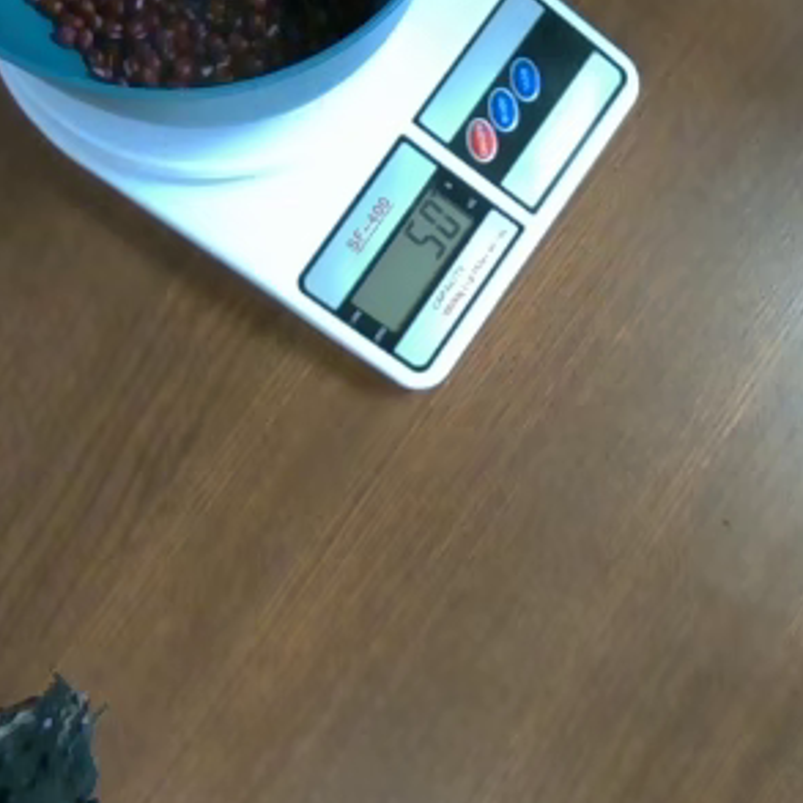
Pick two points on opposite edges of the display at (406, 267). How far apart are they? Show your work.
Actual size ≈ 5.0 cm
Opposite edges: (373, 316), (452, 204)
Size in the image = √((452 - 373)² + (316 - 204)²) = 137 px
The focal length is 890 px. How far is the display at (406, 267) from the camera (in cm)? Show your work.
Depth = focal length × actual size / size in the image = 890 × 5.0 / 137 = 32.5 cm
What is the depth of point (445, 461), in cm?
34.0
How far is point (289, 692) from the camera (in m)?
0.328
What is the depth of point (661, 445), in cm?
35.2
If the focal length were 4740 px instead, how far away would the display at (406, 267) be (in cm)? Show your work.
Depth = focal length × actual size / size in the image = 4740 × 5.0 / 137 = 173.0 cm
